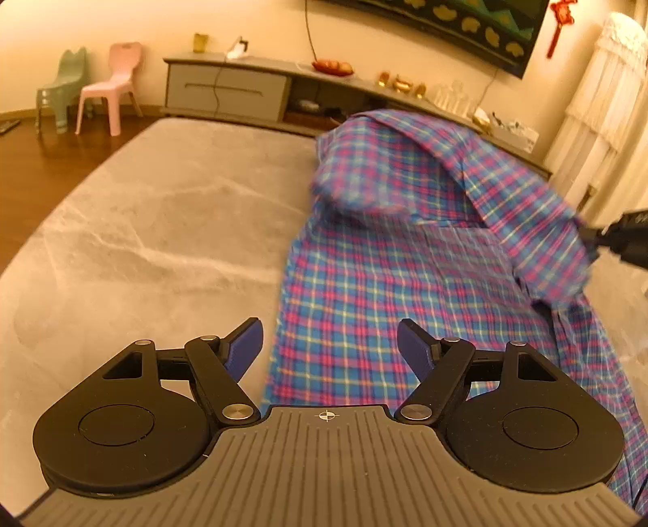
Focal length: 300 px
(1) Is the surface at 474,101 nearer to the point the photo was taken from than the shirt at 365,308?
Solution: no
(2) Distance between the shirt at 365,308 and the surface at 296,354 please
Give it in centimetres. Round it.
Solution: I get 8 cm.
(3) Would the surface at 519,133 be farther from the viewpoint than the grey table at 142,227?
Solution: yes
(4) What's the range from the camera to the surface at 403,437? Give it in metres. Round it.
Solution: 0.05 m or so.
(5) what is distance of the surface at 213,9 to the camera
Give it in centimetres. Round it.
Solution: Estimated at 117 cm.
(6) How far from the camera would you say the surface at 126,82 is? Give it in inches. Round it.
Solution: It's roughly 49 in from the lens.
